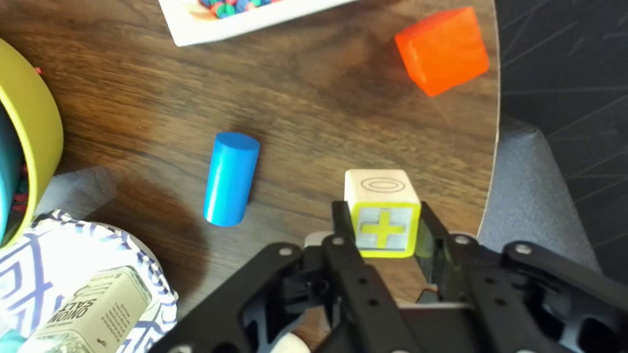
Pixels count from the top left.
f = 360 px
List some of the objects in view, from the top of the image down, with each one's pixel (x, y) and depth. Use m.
white tray: [189, 22]; 0.170 m
orange cube: [445, 50]; 0.170 m
yellow cup: [31, 108]; 0.218 m
blue cylinder: [235, 155]; 0.231 m
gray chair: [529, 198]; 1.003 m

